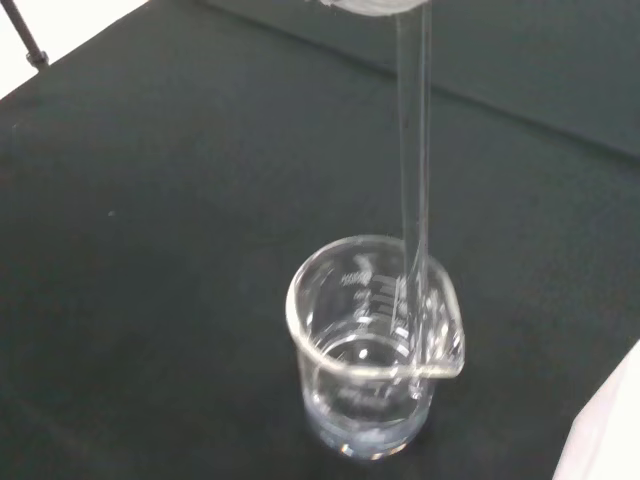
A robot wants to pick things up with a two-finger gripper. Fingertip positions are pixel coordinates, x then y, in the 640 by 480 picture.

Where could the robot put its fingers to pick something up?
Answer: [[268, 328], [476, 347]]

